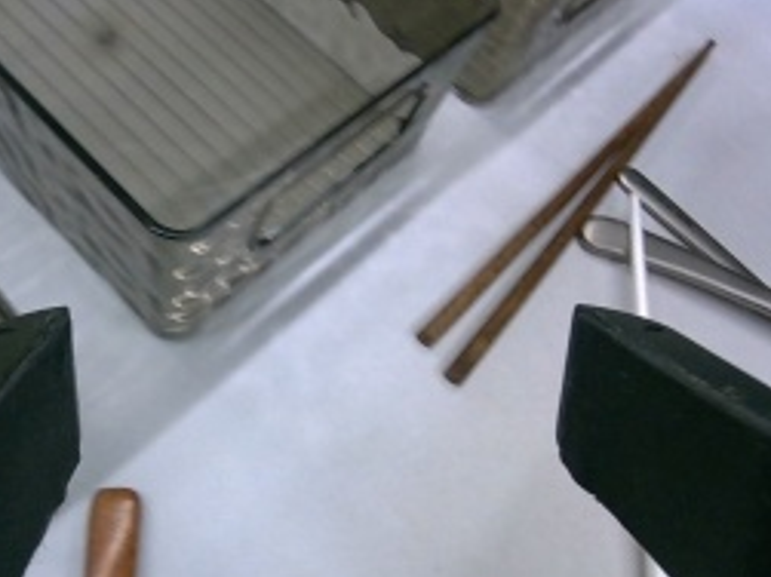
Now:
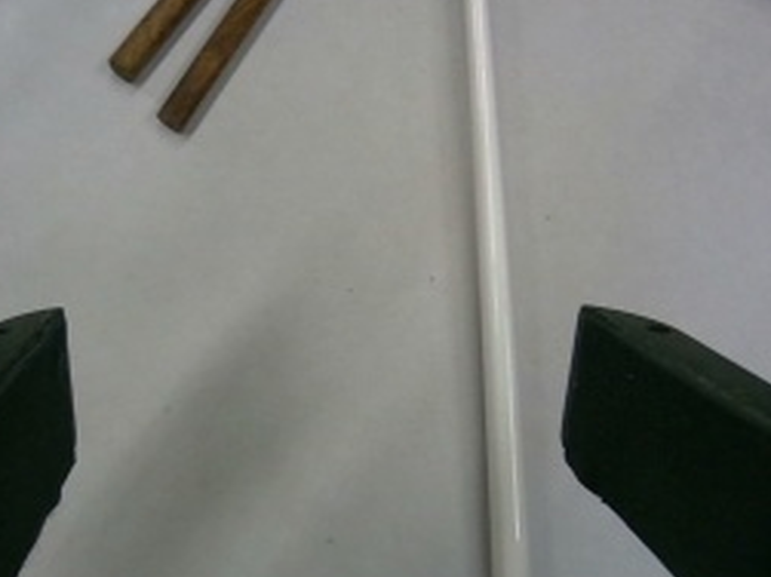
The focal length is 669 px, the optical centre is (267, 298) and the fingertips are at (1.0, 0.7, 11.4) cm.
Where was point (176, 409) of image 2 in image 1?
[444, 570]
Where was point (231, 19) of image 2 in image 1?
[494, 320]
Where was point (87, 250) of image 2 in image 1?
[393, 449]
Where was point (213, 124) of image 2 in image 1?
[475, 383]
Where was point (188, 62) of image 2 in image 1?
[465, 341]
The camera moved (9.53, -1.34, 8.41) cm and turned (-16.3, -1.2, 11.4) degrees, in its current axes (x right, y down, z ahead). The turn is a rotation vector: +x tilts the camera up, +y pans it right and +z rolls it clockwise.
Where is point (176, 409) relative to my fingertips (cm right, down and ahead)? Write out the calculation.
In image 1: (444, 570)
Lens distortion: small
With the camera's turn undone = (444, 570) rotated by (16.3, 1.2, -11.4) degrees = (477, 330)
Parallax in x = 477 - 176 = 301 px
Pixels from centre = 477 - 267 = 210 px
Depth = (focal length * move right - pixels from centre * move ahead) / parallax = (669 * 9.53 - 210 * 8.41) / 301 = (6375.57 - 1766.1) / 301 = 4609.47 / 301 = 15.3 cm
Right of the camera = (x - centre x) * depth / focal length = (176 - 267) * 15.3 / 669 = -2.1 cm
Down from the camera = (y - centre y) * depth / focal length = (409 - 298) * 15.3 / 669 = 2.5 cm
Offset = (right, down, depth) - fingertips = (-2.1, 2.5, 15.3) - (1.0, 0.7, 11.4) = (-3.1, 1.8, 3.9) cm
Between the fingers? no
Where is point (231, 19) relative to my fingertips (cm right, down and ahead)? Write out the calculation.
In image 1: (494, 320)
Lens distortion: small
With the camera's turn undone = (494, 320) rotated by (16.3, 1.2, -11.4) degrees = (500, 77)
Parallax in x = 500 - 231 = 269 px
Pixels from centre = 500 - 267 = 233 px
Depth = (focal length * move right - pixels from centre * move ahead) / parallax = (669 * 9.53 - 233 * 8.41) / 269 = (6375.57 - 1959.53) / 269 = 4416.04 / 269 = 16.4 cm
Right of the camera = (x - centre x) * depth / focal length = (231 - 267) * 16.4 / 669 = -0.9 cm
Down from the camera = (y - centre y) * depth / focal length = (19 - 298) * 16.4 / 669 = -6.8 cm
Offset = (right, down, depth) - fingertips = (-0.9, -6.8, 16.4) - (1.0, 0.7, 11.4) = (-1.9, -7.5, 5.0) cm
Between the fingers? no
